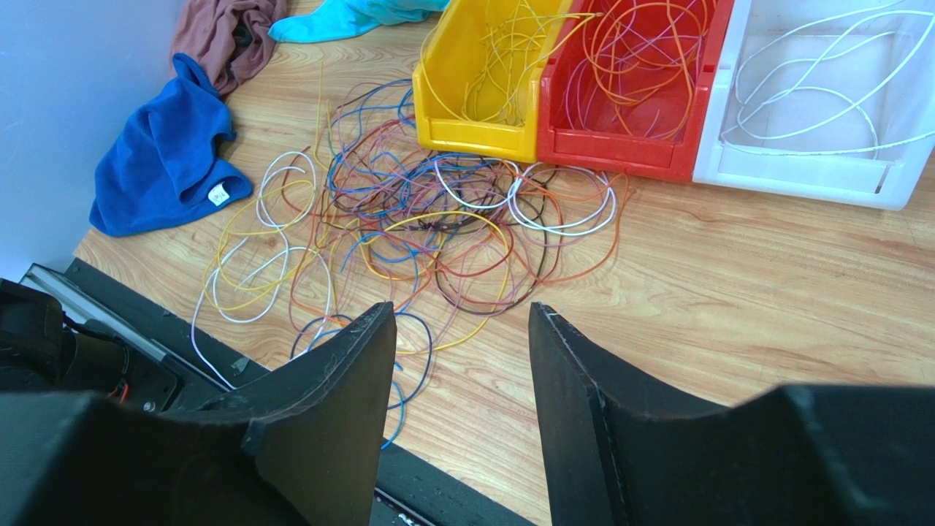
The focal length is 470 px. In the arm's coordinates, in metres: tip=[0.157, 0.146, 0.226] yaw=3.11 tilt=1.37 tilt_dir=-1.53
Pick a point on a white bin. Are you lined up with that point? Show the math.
White bin: pixel (797, 79)
Spot straight below the gripper: (570, 418)
Gap right in the picture ≈ 0.208 m
Gap up in the picture ≈ 0.246 m
Picture right, in the arm's axes = (cos(yaw), sin(yaw)) = (cos(3.11), sin(3.11)) = (-1.000, 0.032)
Picture up, in the arm's axes = (-sin(yaw), cos(yaw)) = (-0.032, -1.000)
Move = gap right * picture right + gap up * picture up = 0.208 * (-1.000, 0.032) + 0.246 * (-0.032, -1.000) = (-0.216, -0.239) m
New position = tip + move = (0.157, 0.146) + (-0.216, -0.239) = (-0.059, -0.093) m
Length of the move = sqrt((-0.216)^2 + (-0.239)^2) = 0.322 m
Lined up (within 0.02 m)? 0.322 >= 0.02, so no
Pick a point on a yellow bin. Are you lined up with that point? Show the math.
Yellow bin: pixel (491, 41)
Spot straight below the gripper: (570, 418)
Gap right in the picture ≈ -0.036 m
Gap up in the picture ≈ 0.373 m
Picture right, in the arm's axes = (cos(yaw), sin(yaw)) = (cos(3.11), sin(3.11)) = (-1.000, 0.032)
Picture up, in the arm's axes = (-sin(yaw), cos(yaw)) = (-0.032, -1.000)
Move = gap right * picture right + gap up * picture up = -0.036 * (-1.000, 0.032) + 0.373 * (-0.032, -1.000) = (0.024, -0.374) m
New position = tip + move = (0.157, 0.146) + (0.024, -0.374) = (0.181, -0.228) m
Length of the move = sqrt(0.024^2 + (-0.374)^2) = 0.375 m
Lined up (within 0.02 m)? 0.375 >= 0.02, so no
